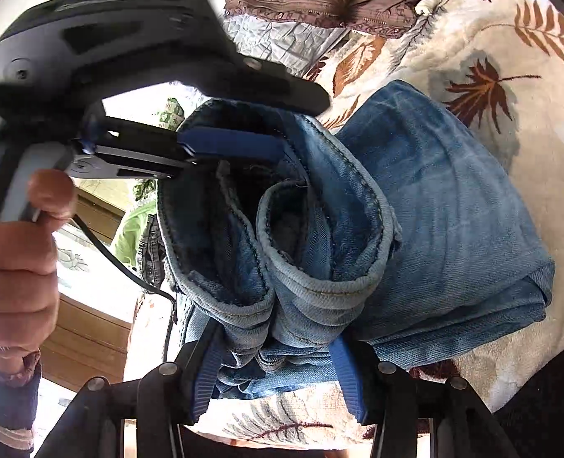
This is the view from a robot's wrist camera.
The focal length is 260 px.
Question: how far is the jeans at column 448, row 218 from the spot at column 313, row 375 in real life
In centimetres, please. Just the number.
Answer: 10.8

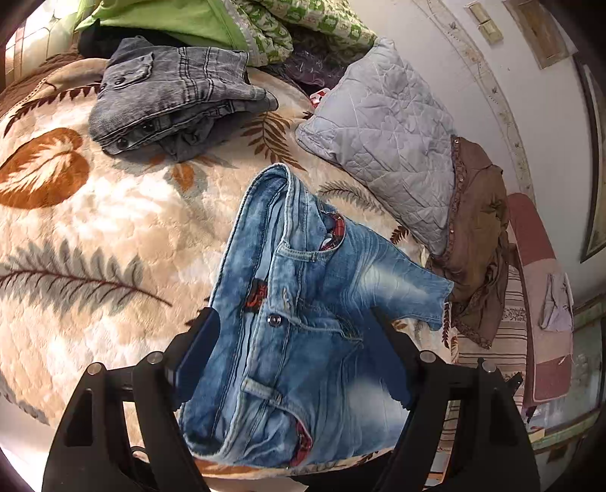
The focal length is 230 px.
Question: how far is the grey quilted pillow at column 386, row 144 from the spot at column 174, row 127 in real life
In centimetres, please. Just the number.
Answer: 39.7

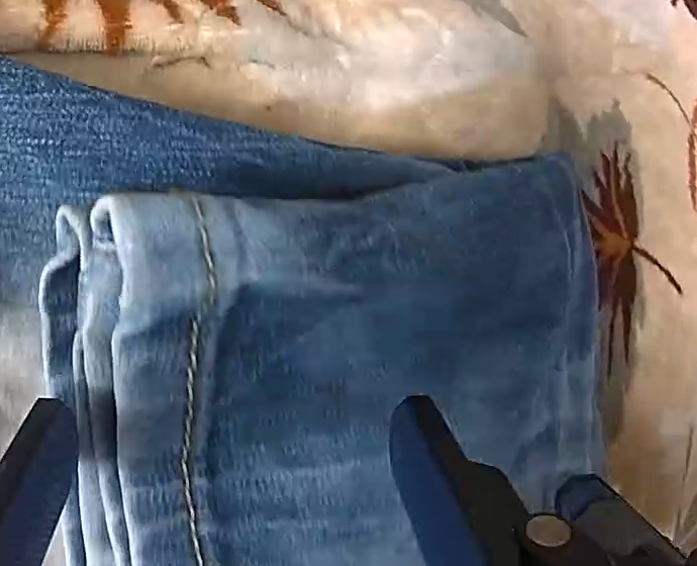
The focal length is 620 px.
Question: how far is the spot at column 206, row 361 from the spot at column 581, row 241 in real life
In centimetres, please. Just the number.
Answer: 11.5

